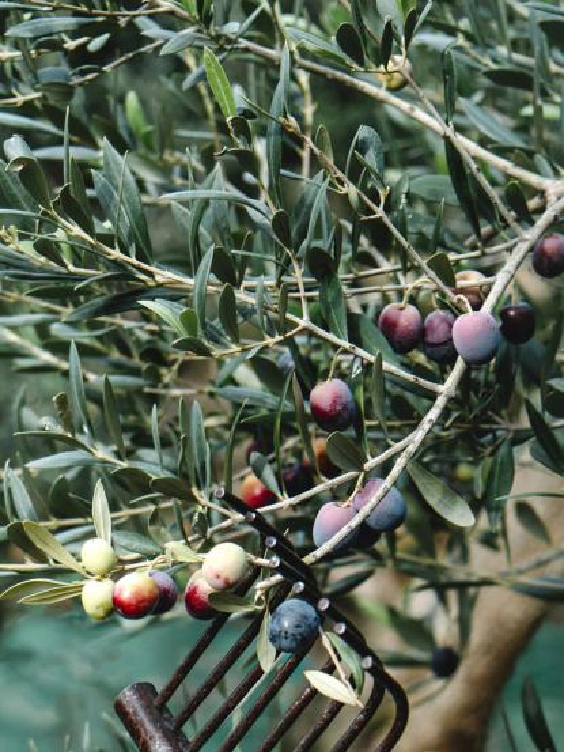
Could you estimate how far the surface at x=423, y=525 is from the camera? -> Roughly 95.9 cm from the viewpoint.
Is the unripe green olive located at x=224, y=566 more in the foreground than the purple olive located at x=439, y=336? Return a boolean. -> true
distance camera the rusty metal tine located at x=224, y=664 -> That's 65.6 cm.
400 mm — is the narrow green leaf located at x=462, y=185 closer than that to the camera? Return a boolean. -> false
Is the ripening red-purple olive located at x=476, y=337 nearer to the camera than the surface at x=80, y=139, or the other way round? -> It's the ripening red-purple olive located at x=476, y=337.
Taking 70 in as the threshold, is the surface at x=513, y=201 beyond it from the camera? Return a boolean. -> false
